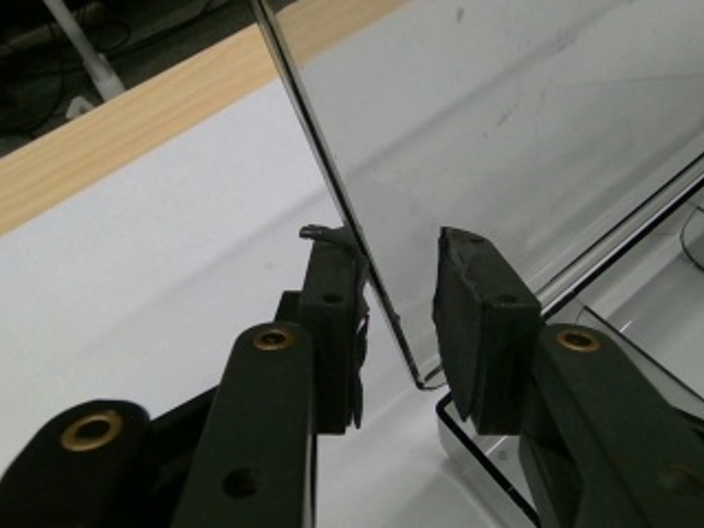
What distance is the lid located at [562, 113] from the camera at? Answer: 10.9 cm
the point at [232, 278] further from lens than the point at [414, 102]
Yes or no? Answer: yes
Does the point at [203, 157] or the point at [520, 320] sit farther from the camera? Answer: the point at [203, 157]
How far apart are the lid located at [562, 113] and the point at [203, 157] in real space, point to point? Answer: 19.4 cm
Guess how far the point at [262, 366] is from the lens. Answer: 6.9 cm
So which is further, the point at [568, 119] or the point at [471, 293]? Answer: the point at [568, 119]
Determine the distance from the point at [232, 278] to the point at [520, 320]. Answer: 15.3 cm
